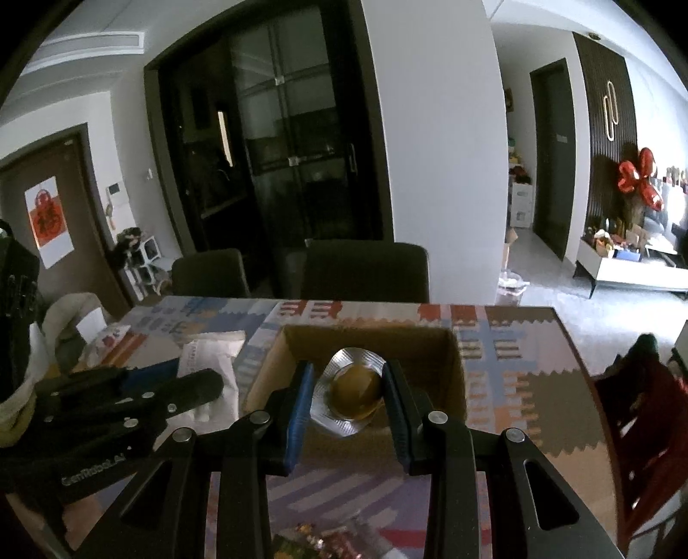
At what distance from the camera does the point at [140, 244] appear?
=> around 157.4 cm
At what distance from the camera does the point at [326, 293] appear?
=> around 75.8 cm
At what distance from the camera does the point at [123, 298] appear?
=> around 173.2 cm
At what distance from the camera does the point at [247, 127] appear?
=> around 125.0 cm
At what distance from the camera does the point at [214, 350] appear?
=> around 14.5 cm
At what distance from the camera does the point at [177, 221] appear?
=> around 161.7 cm
